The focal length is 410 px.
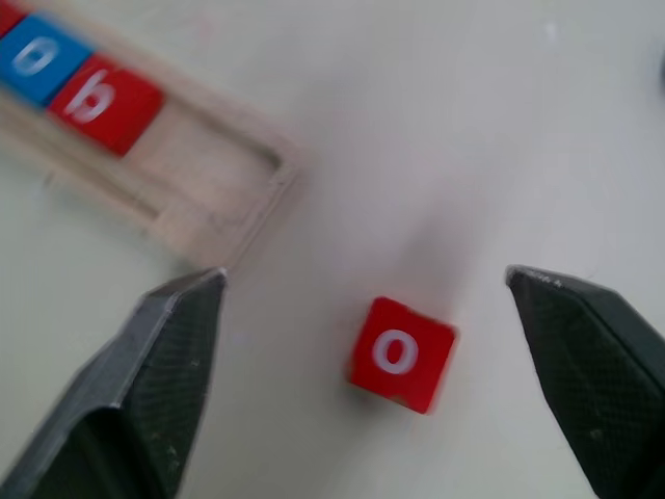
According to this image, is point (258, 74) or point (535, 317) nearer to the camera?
point (535, 317)

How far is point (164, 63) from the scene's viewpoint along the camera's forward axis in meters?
0.165

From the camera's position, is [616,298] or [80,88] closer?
[616,298]

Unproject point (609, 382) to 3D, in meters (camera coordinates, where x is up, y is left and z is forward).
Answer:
(-0.021, -0.045, 0.065)

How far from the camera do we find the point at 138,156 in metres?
0.155

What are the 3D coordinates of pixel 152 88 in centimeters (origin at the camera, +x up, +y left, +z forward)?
(6.1, 6.6, 15.4)

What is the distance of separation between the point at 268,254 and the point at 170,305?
8.1 centimetres

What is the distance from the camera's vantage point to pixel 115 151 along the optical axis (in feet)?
0.497

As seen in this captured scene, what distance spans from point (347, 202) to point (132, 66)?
0.102 metres

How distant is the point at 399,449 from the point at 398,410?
0.012 m

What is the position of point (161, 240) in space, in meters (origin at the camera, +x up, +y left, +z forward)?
(0.003, 0.061, 0.151)

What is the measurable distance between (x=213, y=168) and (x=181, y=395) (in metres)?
0.103

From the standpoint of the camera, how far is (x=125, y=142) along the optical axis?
0.500 ft

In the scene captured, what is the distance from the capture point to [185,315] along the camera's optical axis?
0.244ft

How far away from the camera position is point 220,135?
15.9 centimetres

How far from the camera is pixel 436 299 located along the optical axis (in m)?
0.146

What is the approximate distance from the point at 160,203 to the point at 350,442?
0.355 feet

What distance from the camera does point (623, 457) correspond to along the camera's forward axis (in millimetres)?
63

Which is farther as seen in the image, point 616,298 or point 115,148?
point 115,148

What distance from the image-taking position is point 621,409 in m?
0.062

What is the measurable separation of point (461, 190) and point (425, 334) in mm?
60
